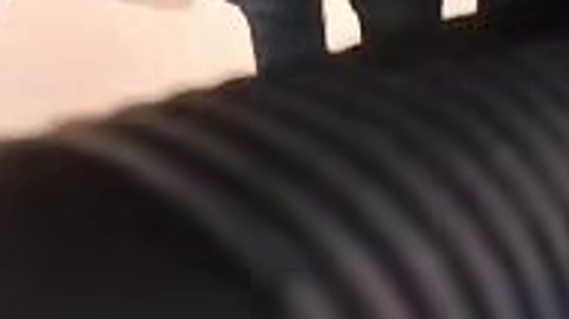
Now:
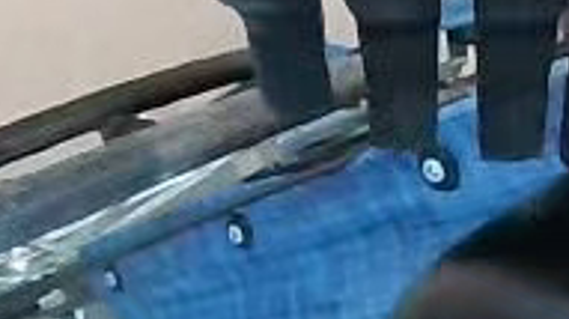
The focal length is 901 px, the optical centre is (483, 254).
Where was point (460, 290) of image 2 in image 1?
moved
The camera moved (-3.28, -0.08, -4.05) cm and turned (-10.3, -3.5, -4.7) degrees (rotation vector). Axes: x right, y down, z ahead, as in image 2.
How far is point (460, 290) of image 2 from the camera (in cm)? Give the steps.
Same point in image 1: it moved, so can't triangulate
Estimated depth: about 6.1 cm
